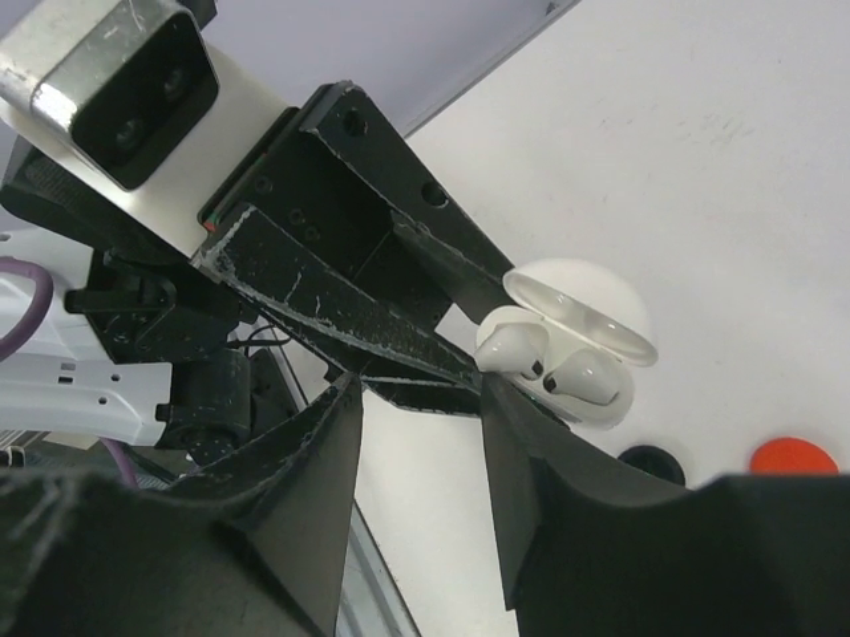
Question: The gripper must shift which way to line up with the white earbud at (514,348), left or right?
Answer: right

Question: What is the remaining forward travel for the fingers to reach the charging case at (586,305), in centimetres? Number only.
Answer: 0.9

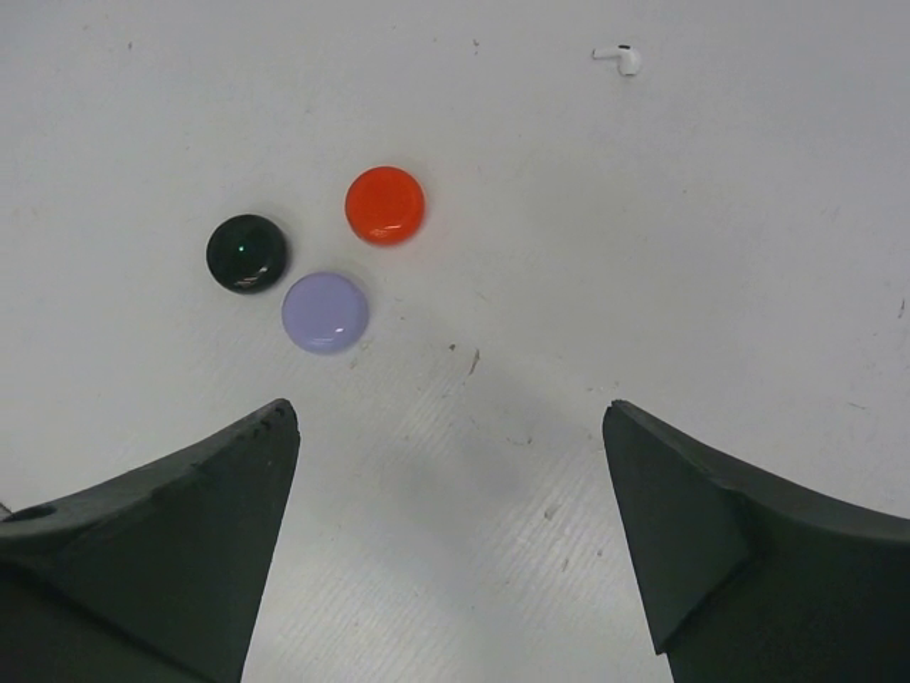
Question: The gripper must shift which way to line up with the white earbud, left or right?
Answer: right

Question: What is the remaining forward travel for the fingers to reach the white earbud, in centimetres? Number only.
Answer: 29.2

